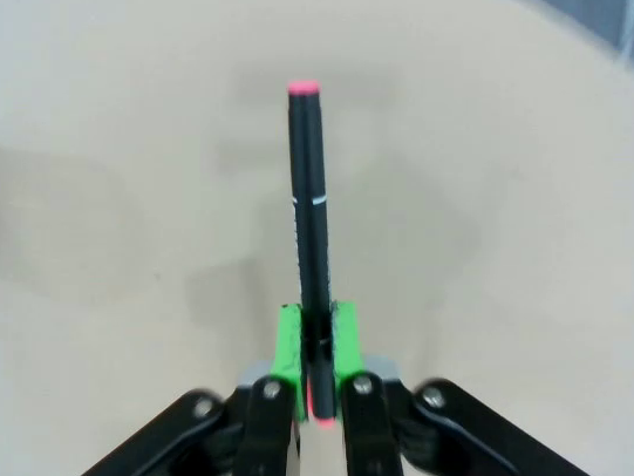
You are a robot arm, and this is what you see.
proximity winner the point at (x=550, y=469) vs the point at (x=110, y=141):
point at (x=550, y=469)
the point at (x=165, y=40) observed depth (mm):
185
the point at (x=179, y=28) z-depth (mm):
184
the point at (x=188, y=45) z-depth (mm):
186
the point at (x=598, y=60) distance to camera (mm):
196
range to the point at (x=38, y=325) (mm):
212
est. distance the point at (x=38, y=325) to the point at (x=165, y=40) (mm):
178
